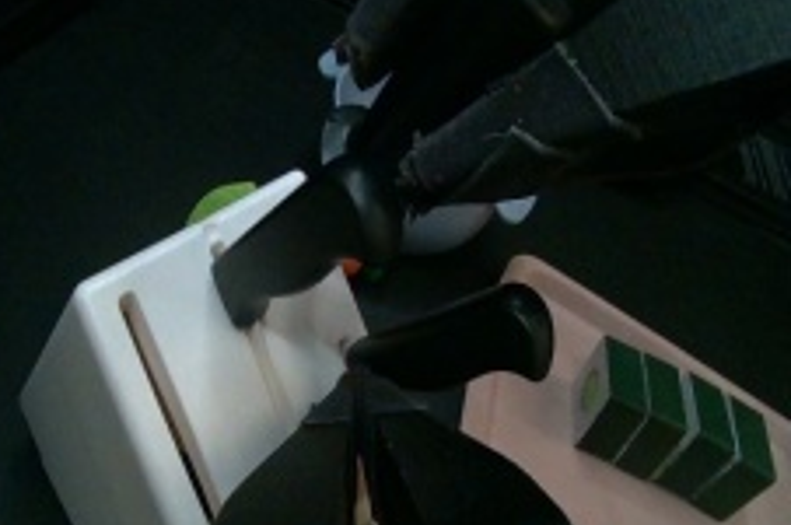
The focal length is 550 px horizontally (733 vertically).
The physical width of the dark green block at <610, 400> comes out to 4 cm.
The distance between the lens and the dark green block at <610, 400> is 29 cm.
